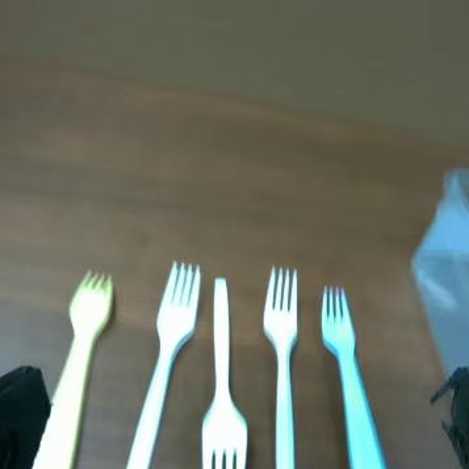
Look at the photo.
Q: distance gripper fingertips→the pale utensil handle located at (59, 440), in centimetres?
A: The distance from the fingertips to the pale utensil handle located at (59, 440) is 20.4 cm.
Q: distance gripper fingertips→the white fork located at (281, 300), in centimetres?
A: The distance from the fingertips to the white fork located at (281, 300) is 25.9 cm.
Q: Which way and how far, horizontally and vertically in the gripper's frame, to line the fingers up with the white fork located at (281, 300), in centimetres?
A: The sideways and vertical offset from the gripper's axis to the white fork located at (281, 300) is 2.5 cm right and 12.9 cm down.
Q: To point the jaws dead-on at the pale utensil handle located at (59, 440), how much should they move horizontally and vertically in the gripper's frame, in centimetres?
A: The alignment correction needed for the pale utensil handle located at (59, 440) in the gripper's own frame is 11.1 cm left and 14.2 cm down.
